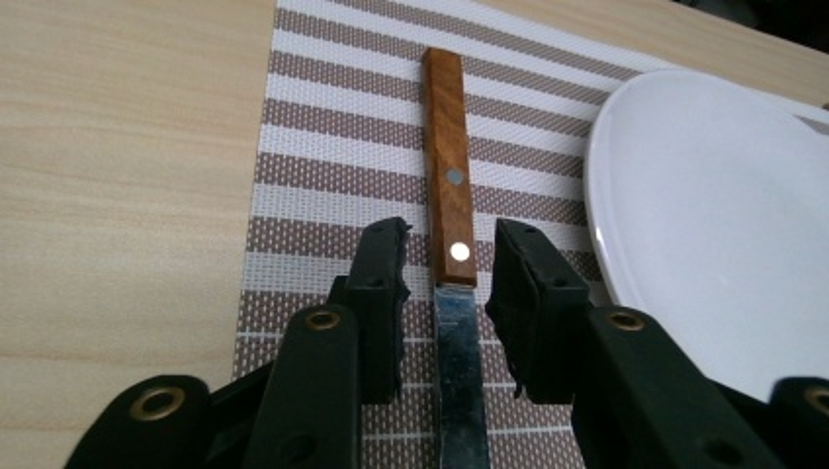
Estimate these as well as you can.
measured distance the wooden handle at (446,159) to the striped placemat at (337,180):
3.8 centimeters
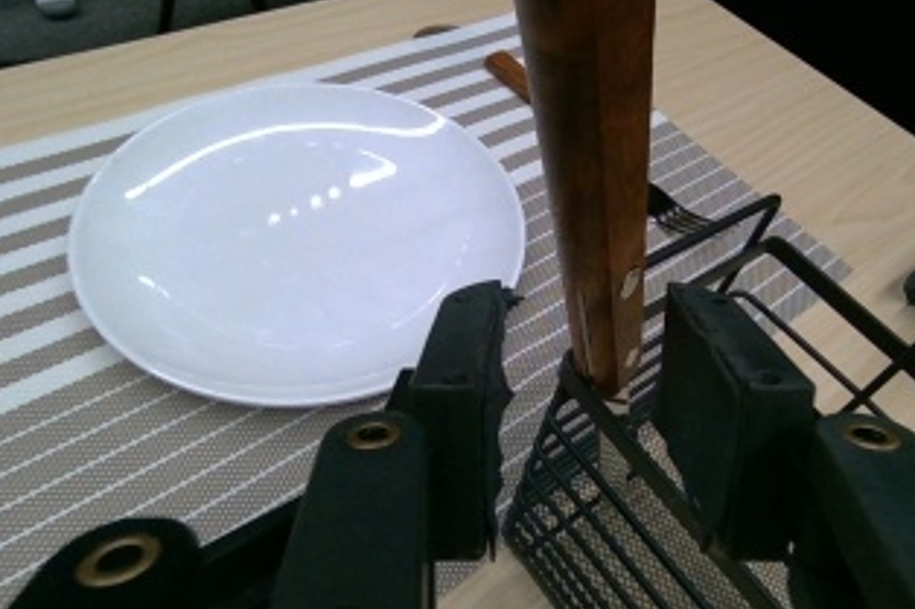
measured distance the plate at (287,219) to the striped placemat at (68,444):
13.2 centimeters
